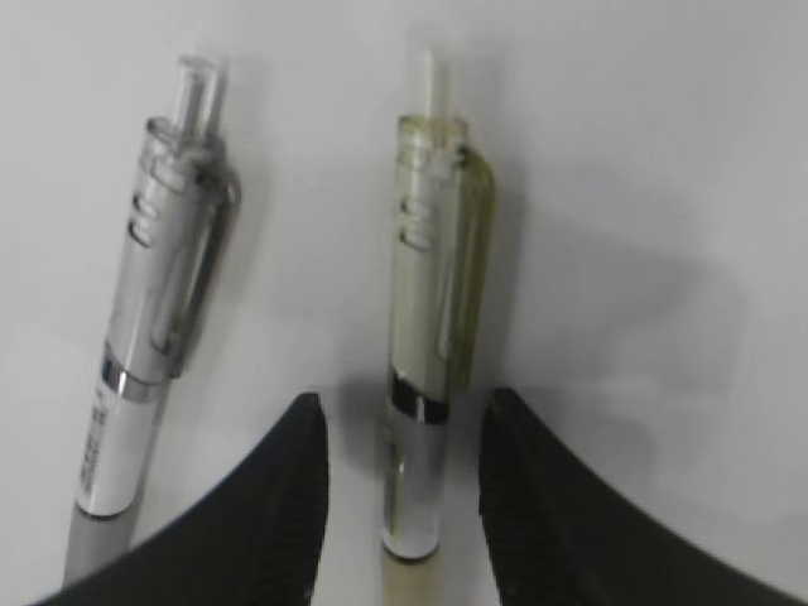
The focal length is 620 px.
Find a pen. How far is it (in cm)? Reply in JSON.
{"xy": [445, 179], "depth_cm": 9.6}
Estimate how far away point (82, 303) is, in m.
0.123
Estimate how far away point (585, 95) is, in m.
0.096
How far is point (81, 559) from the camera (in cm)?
13.8
